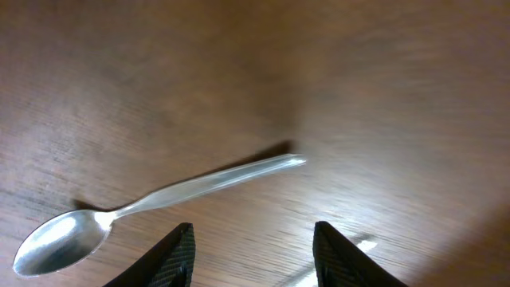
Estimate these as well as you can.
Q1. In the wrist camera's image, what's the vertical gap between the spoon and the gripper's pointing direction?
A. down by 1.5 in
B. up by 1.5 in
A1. A. down by 1.5 in

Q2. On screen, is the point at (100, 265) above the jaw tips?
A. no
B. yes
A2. A. no

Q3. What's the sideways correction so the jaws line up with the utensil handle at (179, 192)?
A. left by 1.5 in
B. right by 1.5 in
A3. A. left by 1.5 in

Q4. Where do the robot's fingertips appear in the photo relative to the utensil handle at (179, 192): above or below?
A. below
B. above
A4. A. below

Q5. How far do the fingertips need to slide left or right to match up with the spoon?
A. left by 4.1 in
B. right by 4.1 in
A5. A. left by 4.1 in

